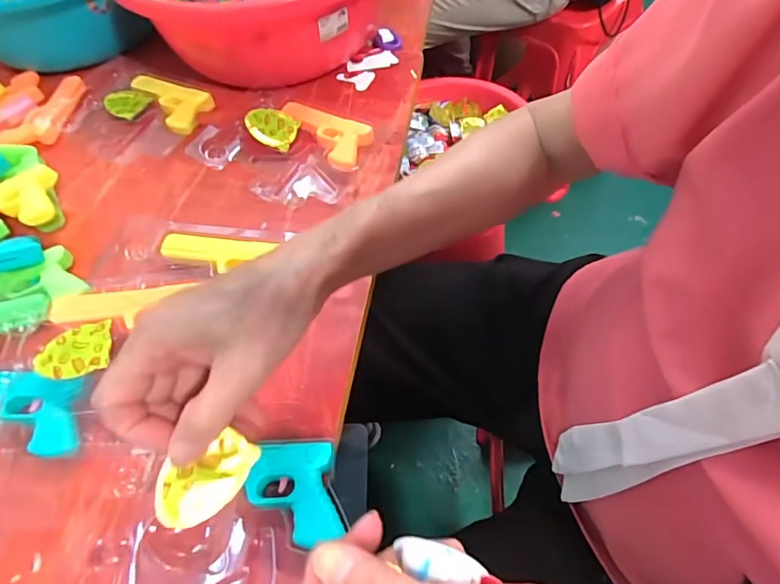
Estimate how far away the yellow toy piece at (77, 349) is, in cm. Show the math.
Endpoints: (33, 359), (113, 344)
True span: about 5.6 cm
Span in the image = sqrt((113 - 33)^2 + (359 - 344)^2) = 81 px
Focal length: about 470 px
Depth = focal length * true span / span in the image = 470 * 5.6 / 81 = 32.5 cm
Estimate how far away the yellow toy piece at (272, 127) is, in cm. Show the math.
Endpoints: (245, 114), (295, 139)
True span: about 5.7 cm
Span in the image = sqrt((295 - 245)^2 + (139 - 114)^2) = 56 px
Depth = focal length * true span / span in the image = 470 * 5.7 / 56 = 47.8 cm
